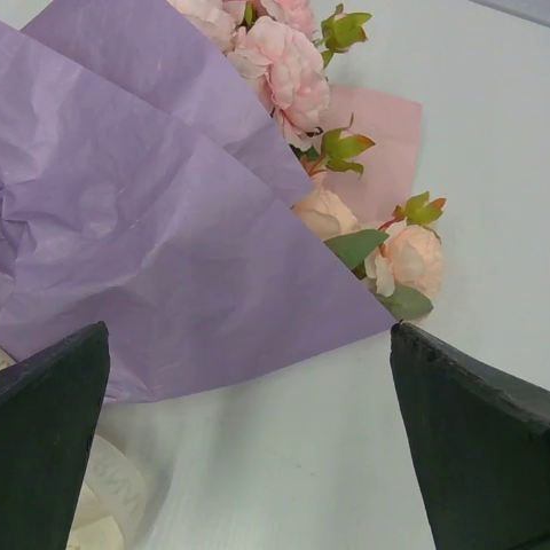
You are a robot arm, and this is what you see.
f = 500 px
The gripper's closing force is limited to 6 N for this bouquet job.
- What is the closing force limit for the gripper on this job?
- The closing force limit is 6 N.
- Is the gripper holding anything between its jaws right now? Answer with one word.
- No
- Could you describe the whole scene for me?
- A bouquet of pink and peach flowers with green leaves lies on a pale surface, wrapped in purple paper with a piece of pink paper showing behind the blooms. Two dark gripper fingers reach in from the lower left and lower right. A cream-coloured round object, like a roll, is partly visible at the bottom left.
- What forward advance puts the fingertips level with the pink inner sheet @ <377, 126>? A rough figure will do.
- Approx. 27cm.
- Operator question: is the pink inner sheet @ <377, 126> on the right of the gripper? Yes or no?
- yes
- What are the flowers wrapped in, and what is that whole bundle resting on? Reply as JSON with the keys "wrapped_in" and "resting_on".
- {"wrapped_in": "purple paper", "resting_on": "white surface"}
